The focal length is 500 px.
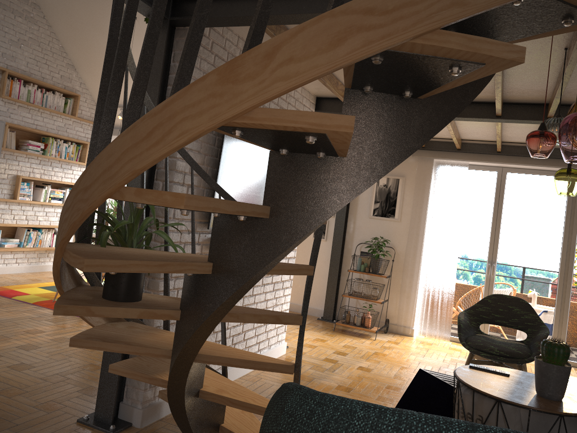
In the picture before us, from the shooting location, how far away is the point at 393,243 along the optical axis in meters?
6.46

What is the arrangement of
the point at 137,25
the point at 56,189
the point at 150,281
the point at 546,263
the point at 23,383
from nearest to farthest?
the point at 150,281, the point at 23,383, the point at 546,263, the point at 137,25, the point at 56,189

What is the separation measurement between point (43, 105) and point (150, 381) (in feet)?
19.6

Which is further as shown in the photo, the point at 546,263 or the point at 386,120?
the point at 546,263

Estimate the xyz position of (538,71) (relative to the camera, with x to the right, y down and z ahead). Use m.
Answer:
(1.70, -0.84, 3.39)

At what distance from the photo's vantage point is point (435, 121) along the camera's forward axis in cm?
167

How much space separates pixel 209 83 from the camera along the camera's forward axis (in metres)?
1.23

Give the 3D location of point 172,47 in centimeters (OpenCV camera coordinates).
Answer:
(-70, -89, 302)

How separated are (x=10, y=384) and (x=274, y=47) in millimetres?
3125

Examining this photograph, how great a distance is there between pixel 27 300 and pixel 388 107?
5191 mm

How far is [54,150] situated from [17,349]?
4298mm

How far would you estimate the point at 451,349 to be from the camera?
5862mm

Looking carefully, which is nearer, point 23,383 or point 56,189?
point 23,383

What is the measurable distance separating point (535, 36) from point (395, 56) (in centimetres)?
63

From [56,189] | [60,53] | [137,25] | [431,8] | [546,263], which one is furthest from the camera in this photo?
[56,189]

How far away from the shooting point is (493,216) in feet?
20.4

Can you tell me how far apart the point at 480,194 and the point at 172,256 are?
5319 mm

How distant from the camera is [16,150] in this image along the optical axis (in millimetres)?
6812

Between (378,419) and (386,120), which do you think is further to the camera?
(386,120)

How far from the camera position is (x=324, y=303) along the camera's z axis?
22.1ft

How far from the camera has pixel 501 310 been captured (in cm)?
469

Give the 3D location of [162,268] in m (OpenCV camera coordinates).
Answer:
(-0.42, 0.24, 1.67)

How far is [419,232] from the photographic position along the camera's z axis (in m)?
6.31
